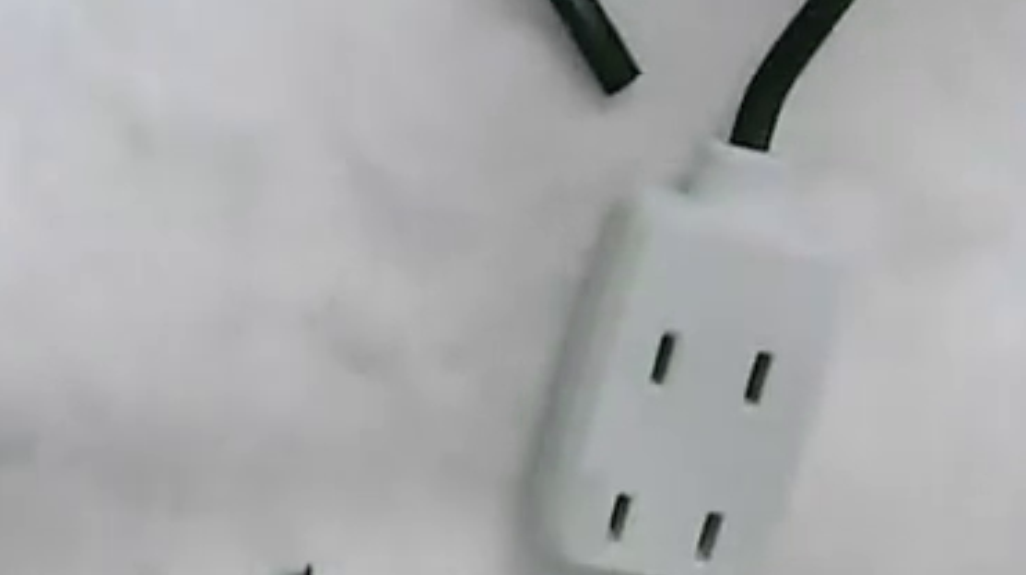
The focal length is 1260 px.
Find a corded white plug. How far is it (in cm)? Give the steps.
Position in the image: (701, 344)
Opposite edges: (570, 335), (817, 396)
Size in pixels = sqrt((817 - 570)^2 + (396 - 335)^2) = 254 px
Actual size: about 3.3 cm
Depth = focal length * actual size / size in pixels = 1260 * 3.3 / 254 = 16.4 cm
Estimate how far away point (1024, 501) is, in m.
0.169
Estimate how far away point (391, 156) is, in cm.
15.2
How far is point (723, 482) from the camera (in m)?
0.168
